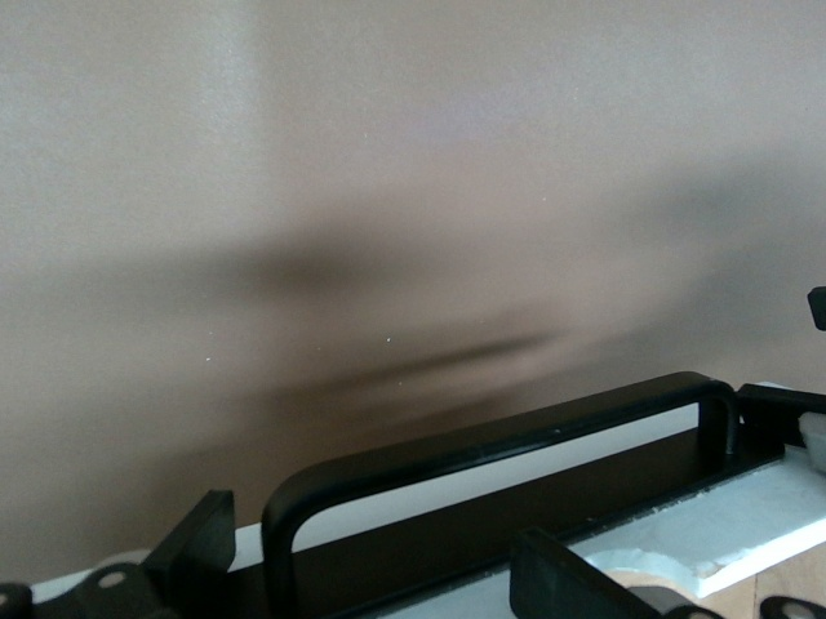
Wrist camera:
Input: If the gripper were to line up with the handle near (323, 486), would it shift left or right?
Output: The answer is left.
